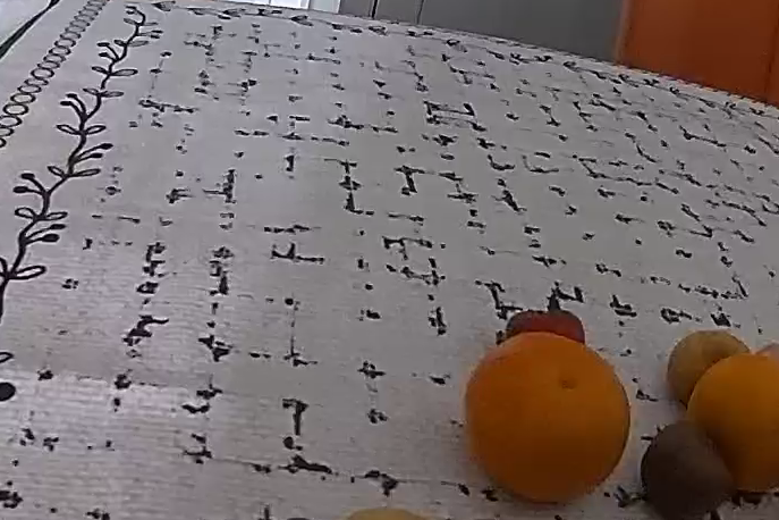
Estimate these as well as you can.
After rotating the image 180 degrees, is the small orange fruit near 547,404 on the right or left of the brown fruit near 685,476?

right

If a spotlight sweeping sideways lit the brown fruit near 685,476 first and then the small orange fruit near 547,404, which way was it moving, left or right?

left

